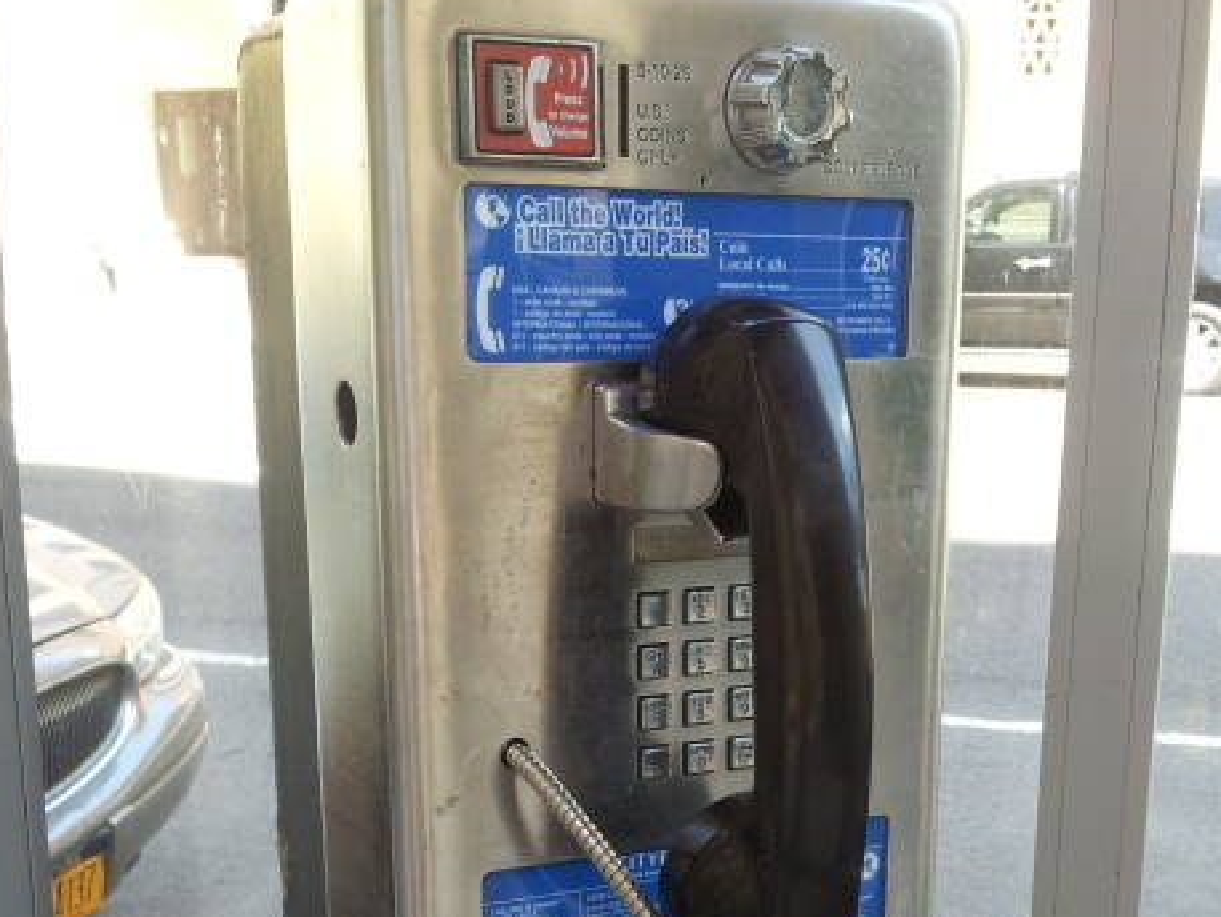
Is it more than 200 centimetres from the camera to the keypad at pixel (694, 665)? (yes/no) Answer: no
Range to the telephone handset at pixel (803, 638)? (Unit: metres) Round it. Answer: The telephone handset at pixel (803, 638) sits about 0.96 metres away.
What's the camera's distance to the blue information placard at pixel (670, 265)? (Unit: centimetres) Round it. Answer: Somewhere near 97 centimetres.
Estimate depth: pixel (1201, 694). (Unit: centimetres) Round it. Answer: Roughly 123 centimetres.
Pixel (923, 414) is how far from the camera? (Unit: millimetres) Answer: The camera is 1037 millimetres from pixel (923, 414).
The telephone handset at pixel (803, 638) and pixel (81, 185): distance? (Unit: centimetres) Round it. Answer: It's about 32 centimetres.
